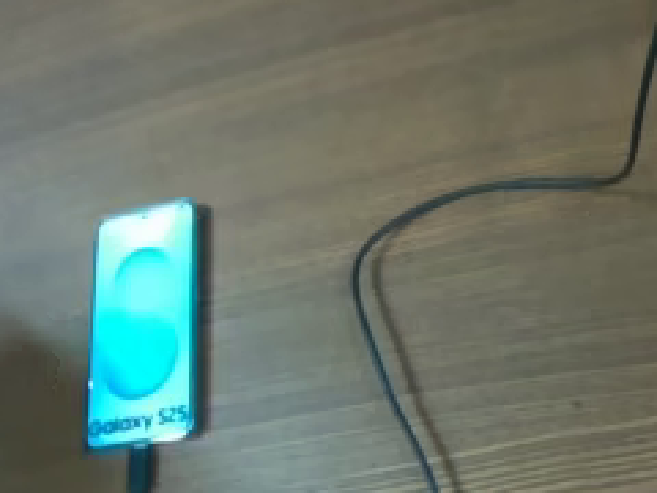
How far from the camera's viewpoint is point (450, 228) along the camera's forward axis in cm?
50.1

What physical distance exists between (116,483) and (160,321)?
93 mm

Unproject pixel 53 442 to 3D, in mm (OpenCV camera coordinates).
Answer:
(-154, 114, 546)

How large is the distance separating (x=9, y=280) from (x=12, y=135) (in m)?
0.111

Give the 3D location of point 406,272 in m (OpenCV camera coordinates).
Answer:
(0.046, 0.015, 0.501)

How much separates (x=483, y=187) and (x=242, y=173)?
6.13 inches

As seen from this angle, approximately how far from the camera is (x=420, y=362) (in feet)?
1.566

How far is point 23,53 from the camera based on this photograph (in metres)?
0.687

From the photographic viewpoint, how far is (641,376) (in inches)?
16.80

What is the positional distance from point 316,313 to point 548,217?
0.466 feet

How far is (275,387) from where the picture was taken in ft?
1.657

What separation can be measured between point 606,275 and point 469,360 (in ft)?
0.281

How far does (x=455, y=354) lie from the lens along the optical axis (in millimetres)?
471

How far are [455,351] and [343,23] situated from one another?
0.786 feet

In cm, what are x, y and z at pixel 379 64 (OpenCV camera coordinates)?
(3.5, -11.4, 56.5)

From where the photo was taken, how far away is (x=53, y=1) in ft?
2.291

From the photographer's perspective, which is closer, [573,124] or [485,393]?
[485,393]

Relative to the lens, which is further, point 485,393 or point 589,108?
point 589,108

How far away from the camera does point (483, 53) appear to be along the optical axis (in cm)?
53.9

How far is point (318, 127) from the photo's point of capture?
22.21 inches
